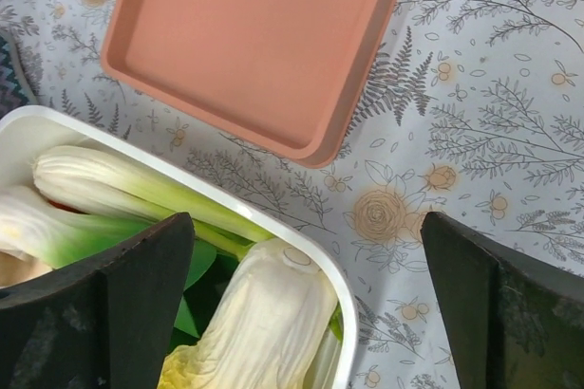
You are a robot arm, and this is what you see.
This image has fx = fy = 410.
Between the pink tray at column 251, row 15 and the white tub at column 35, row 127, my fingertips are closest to the pink tray.
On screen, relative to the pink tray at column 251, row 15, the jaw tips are lower.
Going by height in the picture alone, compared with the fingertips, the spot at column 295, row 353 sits lower.
